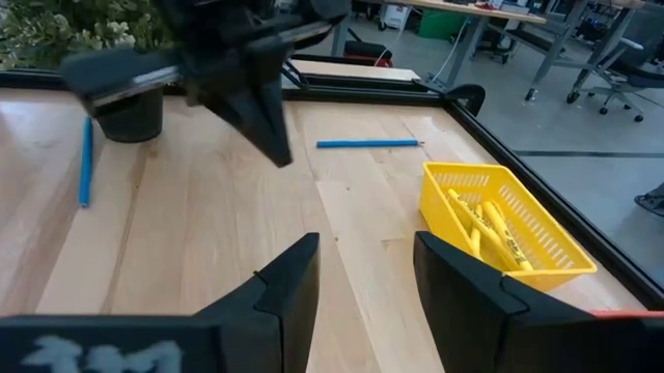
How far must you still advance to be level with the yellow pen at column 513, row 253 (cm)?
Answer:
The yellow pen at column 513, row 253 is 18.3 centimetres ahead.
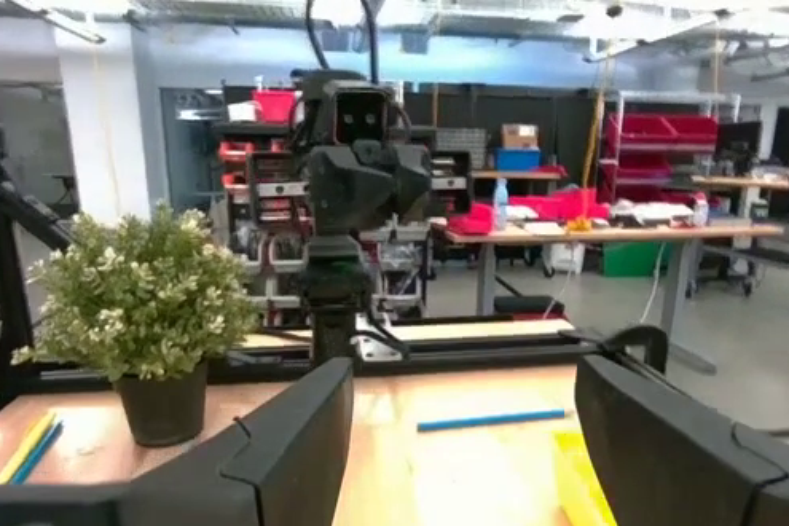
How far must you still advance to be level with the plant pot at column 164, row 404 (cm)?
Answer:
The plant pot at column 164, row 404 is 29.9 centimetres ahead.
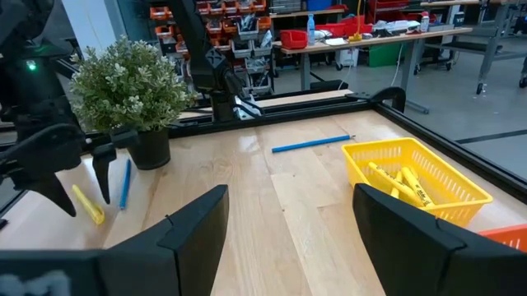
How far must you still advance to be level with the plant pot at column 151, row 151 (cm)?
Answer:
The plant pot at column 151, row 151 is 34.1 centimetres ahead.
